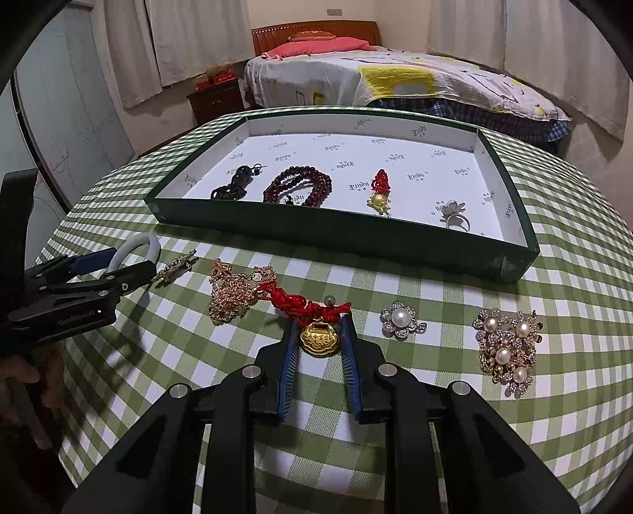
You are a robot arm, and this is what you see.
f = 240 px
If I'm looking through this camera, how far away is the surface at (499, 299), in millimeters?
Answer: It's roughly 126 millimeters from the lens.
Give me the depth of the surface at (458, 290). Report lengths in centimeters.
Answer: Roughly 13.5 centimeters.
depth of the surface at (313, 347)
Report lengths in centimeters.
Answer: Estimated at 12.1 centimeters.
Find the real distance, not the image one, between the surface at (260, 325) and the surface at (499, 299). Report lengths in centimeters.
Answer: Estimated: 15.3 centimeters.
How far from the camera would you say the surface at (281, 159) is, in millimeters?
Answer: Depth: 259 millimeters.
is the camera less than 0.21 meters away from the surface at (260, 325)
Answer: yes
